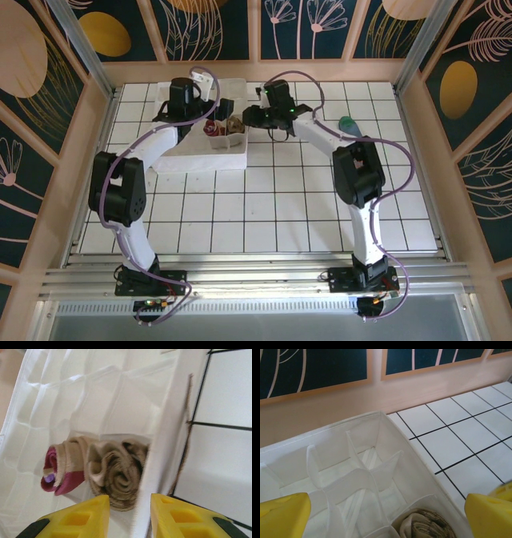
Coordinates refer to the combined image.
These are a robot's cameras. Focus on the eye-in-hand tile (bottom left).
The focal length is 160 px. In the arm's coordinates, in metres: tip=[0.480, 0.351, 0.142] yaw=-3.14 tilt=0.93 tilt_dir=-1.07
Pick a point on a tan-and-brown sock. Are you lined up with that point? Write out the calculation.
Tan-and-brown sock: pixel (118, 475)
Spot straight below the gripper: (183, 498)
Offset right in the picture ~ -0.036 m
Offset up in the picture ~ 0.024 m
Picture right, in the arm's axes = (cos(yaw), sin(yaw)) = (cos(-3.14), sin(-3.14)) = (-1.000, -0.002)
Picture up, in the arm's axes = (-sin(yaw), cos(yaw)) = (0.002, -1.000)
Move = offset right * picture right + offset up * picture up = -0.036 * (-1.000, -0.002) + 0.024 * (0.002, -1.000) = (0.036, -0.024) m
Goal = tip + move = (0.480, 0.351) + (0.036, -0.024) = (0.516, 0.327) m
Length of the move = sqrt(0.036**2 + (-0.024)**2) = 0.043 m
Lined up (within 0.02 m)? 0.043 >= 0.02, so no
